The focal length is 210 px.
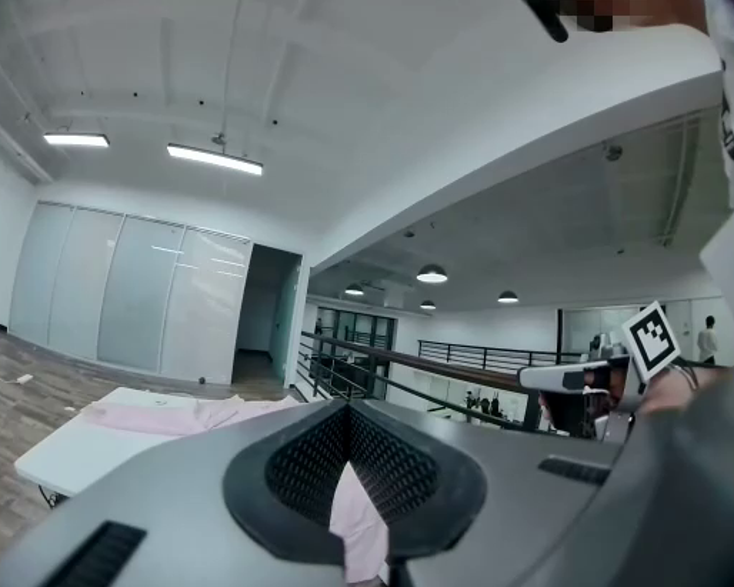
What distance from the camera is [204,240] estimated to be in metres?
2.809

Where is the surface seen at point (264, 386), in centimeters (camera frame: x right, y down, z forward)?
(-172.0, 159.7, 319.9)

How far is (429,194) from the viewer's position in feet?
4.908

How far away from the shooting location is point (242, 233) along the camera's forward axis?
10.292 feet

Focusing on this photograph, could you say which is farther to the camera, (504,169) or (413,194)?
(413,194)

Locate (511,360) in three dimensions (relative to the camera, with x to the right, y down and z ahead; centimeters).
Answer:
(451.9, 203.8, 587.3)

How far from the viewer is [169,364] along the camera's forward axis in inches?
91.96

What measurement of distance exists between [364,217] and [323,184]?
181.6 cm

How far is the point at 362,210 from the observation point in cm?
246.3

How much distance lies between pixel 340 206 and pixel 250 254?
1691 millimetres

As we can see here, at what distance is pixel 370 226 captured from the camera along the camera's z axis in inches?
86.14

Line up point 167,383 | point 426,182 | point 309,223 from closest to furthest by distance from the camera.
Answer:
point 426,182 < point 167,383 < point 309,223

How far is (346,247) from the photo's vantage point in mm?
2689

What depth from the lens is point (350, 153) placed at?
2.940 m

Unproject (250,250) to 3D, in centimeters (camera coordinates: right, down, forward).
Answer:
(-193.9, -73.4, 322.5)

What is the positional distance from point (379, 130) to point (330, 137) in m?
0.758

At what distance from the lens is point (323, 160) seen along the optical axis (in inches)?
121.31

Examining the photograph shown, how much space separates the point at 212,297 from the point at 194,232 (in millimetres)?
1123

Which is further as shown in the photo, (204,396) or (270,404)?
(204,396)

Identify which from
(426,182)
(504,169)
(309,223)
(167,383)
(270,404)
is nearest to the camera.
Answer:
(270,404)

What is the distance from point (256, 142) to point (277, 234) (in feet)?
5.133

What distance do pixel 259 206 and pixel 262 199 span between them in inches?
5.84
